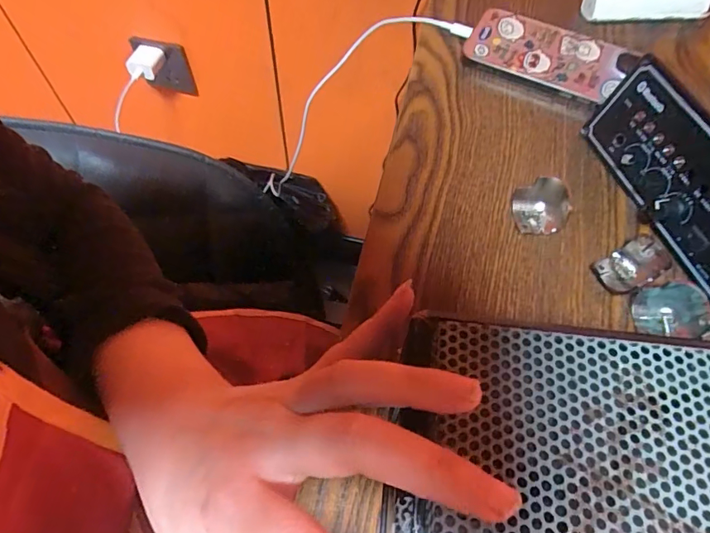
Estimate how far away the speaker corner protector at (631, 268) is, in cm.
27.3
